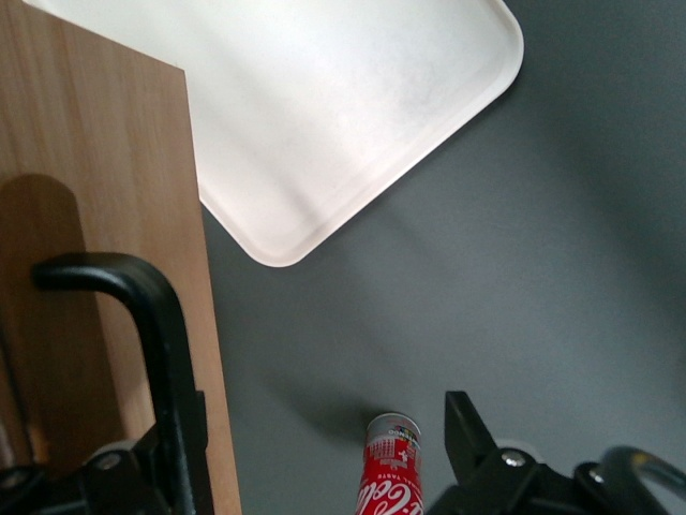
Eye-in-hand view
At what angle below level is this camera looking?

About 72 degrees

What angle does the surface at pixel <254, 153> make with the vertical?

About 89 degrees

